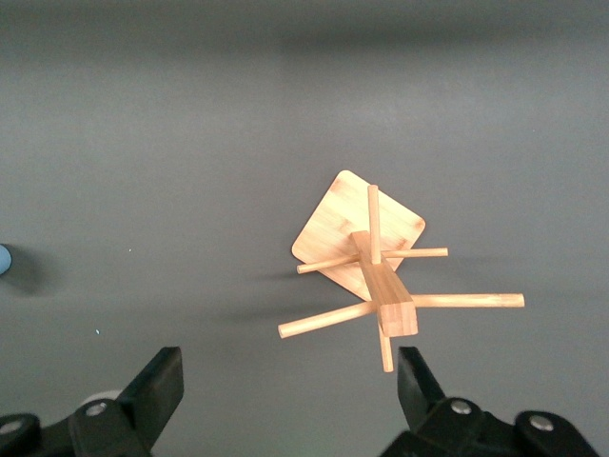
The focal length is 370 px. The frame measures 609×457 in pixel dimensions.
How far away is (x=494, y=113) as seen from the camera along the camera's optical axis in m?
0.563

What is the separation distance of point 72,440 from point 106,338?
634 mm

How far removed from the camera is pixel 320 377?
63.4 cm

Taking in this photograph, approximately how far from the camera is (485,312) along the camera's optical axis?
606 mm

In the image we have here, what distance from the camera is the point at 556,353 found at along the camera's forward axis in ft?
2.000

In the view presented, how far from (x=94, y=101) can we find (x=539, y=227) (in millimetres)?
741

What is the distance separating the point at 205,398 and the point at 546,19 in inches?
32.30

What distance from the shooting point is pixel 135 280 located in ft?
2.051

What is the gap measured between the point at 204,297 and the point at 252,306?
0.084 meters

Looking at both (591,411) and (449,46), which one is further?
(591,411)

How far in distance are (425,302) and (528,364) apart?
18.29 inches

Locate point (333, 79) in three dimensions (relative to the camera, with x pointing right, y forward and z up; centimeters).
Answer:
(4.0, 56.8, 23.2)

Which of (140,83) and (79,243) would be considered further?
(79,243)

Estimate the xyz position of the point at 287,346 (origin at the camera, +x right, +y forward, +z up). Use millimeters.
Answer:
(-34, 629, -199)

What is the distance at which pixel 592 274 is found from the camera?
0.589 metres

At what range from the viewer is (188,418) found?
656 mm

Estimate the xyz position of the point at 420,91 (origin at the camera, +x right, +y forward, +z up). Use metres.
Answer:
(0.173, 0.564, 0.212)

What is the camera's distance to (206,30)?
0.566 m

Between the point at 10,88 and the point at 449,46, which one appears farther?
the point at 10,88

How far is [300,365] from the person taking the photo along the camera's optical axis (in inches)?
24.90

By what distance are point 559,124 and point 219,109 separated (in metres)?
0.527
